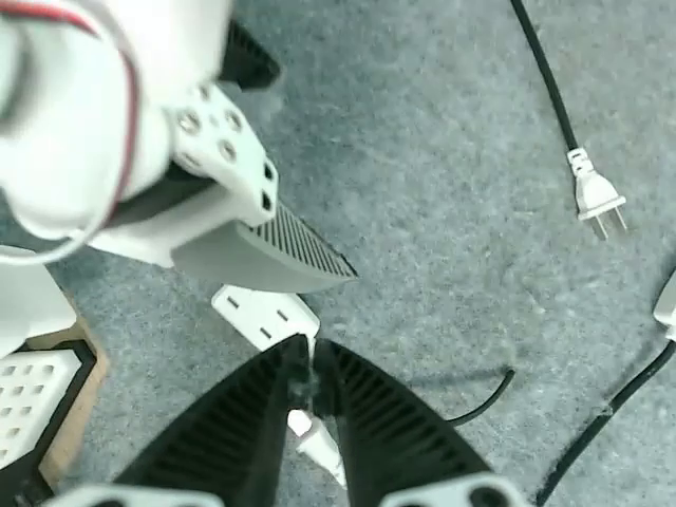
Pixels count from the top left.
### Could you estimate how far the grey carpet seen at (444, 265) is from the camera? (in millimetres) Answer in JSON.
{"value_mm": 259}

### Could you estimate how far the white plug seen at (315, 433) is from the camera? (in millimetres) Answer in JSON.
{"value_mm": 237}

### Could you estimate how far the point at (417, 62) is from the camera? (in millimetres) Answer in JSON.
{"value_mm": 265}

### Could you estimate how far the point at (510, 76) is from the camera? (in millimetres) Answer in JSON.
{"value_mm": 270}

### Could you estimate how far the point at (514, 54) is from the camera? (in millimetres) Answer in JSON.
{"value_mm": 272}

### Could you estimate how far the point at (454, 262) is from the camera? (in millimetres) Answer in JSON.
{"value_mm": 259}

